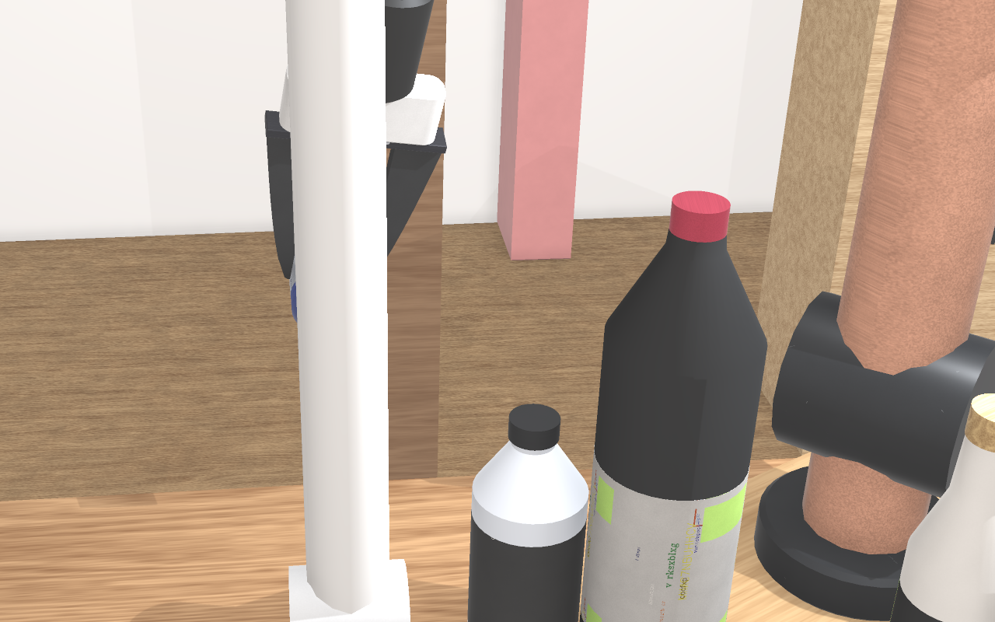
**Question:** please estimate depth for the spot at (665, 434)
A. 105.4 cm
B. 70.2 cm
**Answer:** B

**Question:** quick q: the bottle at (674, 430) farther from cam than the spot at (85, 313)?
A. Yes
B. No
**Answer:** B

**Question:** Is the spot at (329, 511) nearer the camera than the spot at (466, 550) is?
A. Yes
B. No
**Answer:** A

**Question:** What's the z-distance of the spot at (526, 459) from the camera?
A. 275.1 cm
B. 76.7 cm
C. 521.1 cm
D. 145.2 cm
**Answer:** B

